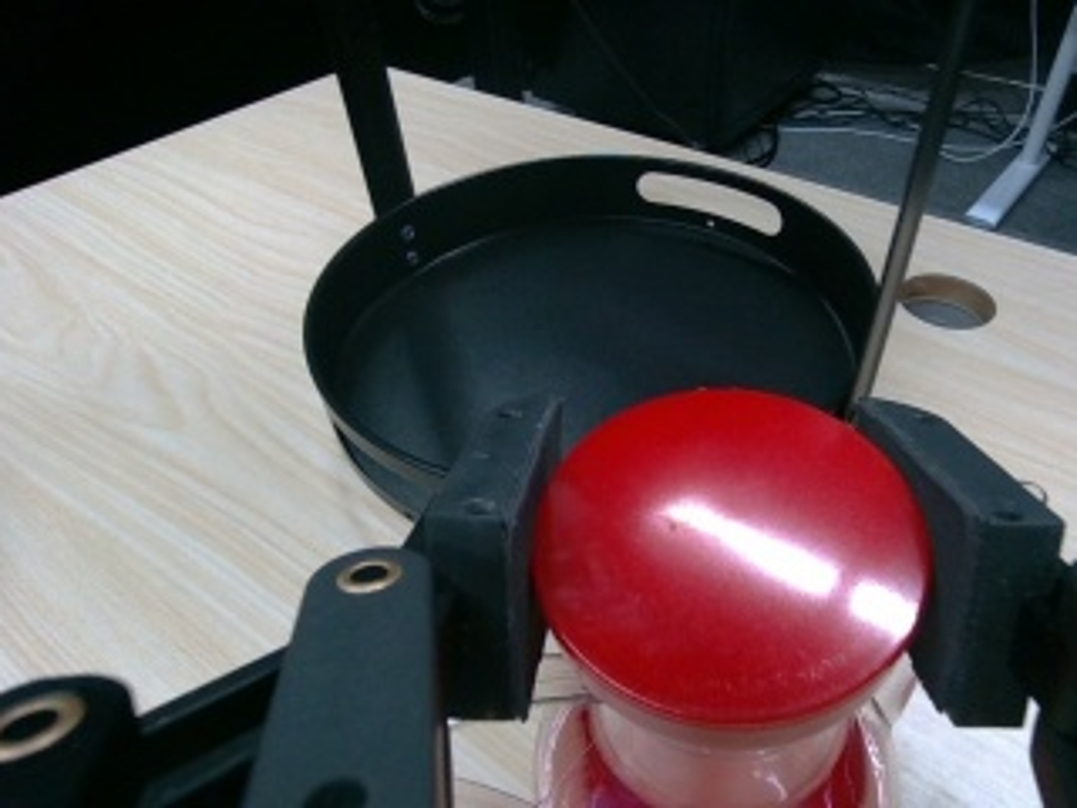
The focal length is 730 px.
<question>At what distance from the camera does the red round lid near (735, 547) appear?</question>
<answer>About 7.9 cm.</answer>
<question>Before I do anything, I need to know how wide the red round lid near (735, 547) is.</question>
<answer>Close to 4.2 cm.</answer>
